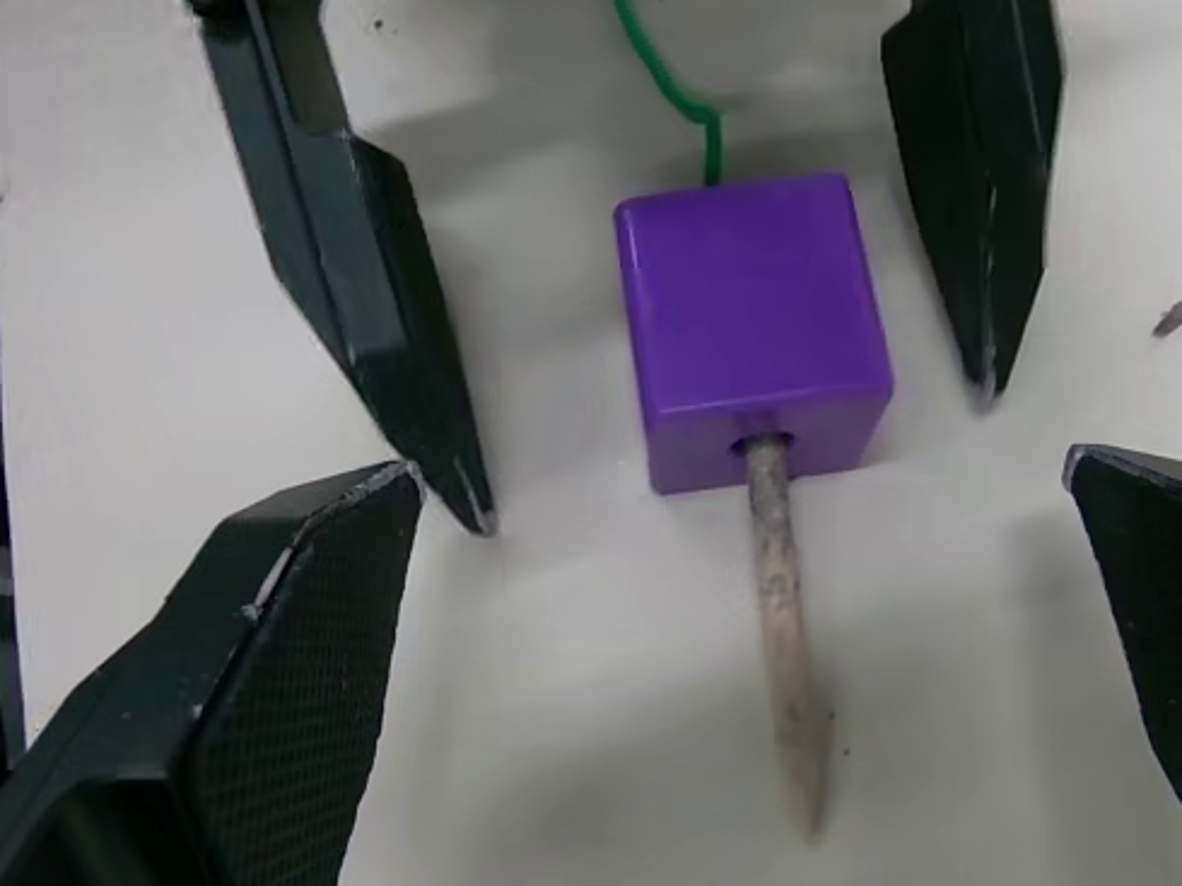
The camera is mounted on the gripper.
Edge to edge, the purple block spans 27 mm.
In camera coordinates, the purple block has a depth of 105 mm.
